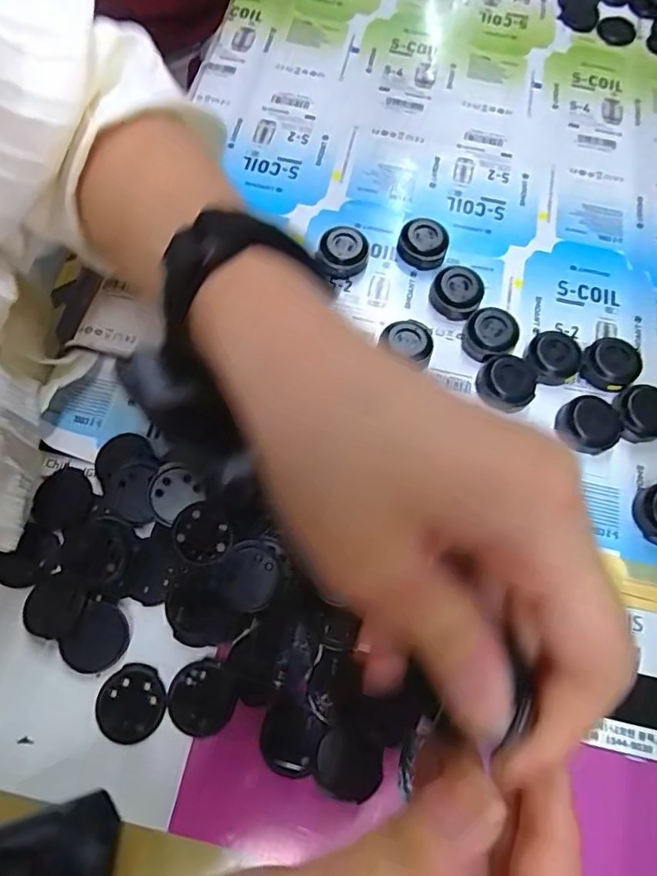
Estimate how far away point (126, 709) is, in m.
0.23
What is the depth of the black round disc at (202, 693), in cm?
23.7
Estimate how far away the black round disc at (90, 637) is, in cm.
24.4
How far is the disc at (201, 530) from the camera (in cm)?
25.7
